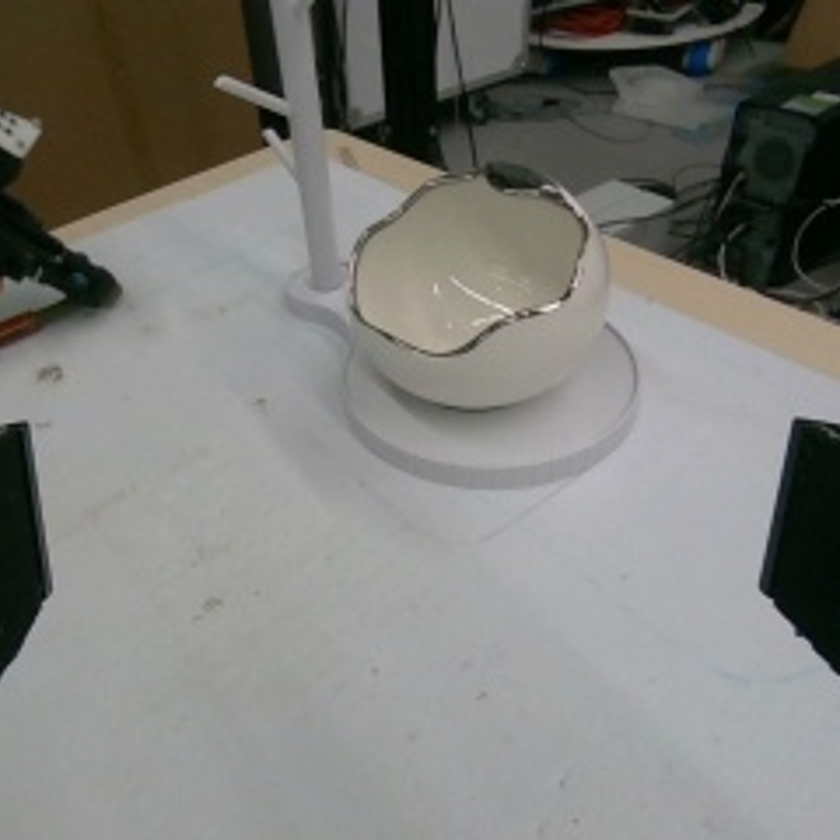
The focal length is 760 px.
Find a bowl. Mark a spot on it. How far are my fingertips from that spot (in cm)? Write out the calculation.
Where the fingertips would meet: at (380, 478), depth ≈ 11.2 cm
Bowl: at (477, 292), depth ≈ 42.9 cm
Forward = object depth - fingertip depth = 42.9 - 11.2 = 31.7 cm
Right of the fingertips ≈ 8.1 cm
Down from the fingertips ≈ -8.2 cm
Straight-line distance = sqrt(forward^2 + right^2 + down^2) = sqrt(31.7^2 + 8.1^2 + (-8.2)^2) = 33.7 cm
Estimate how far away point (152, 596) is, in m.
0.360
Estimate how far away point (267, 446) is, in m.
0.432
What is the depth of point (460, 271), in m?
0.430
